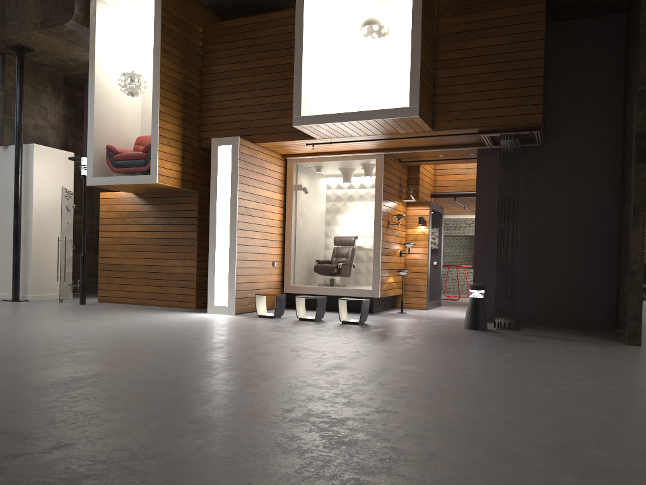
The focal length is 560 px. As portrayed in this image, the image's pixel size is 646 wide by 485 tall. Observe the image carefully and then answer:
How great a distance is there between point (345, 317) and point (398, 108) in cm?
331

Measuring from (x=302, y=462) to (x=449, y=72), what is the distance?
24.6 feet

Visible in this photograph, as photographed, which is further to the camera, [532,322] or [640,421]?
[532,322]

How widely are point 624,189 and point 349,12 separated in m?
5.61

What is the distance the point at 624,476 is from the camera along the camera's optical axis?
2.60 meters

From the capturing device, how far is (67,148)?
42.8 ft

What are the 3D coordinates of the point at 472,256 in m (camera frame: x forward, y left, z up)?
(20.01, -5.36, 0.49)

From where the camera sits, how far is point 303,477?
8.14 ft

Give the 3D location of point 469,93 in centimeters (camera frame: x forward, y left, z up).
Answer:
(855, -223, 271)

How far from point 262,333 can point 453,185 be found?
7.34m

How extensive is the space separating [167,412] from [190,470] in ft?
3.30

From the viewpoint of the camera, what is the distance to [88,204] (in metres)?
13.7

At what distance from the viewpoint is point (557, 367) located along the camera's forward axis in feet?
17.9

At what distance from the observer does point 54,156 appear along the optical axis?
38.8ft

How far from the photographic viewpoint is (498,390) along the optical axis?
434 centimetres

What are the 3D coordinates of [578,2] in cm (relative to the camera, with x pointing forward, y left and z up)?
(865, -395, 414)

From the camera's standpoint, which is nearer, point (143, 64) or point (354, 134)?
point (354, 134)

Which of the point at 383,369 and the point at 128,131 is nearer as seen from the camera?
the point at 383,369

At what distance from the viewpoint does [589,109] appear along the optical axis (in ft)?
30.0

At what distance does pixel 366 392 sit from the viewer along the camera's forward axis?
415 cm

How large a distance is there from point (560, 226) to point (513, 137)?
5.55ft

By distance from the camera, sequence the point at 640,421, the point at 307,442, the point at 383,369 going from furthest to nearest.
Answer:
the point at 383,369
the point at 640,421
the point at 307,442

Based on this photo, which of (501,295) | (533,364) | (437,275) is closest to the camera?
(533,364)
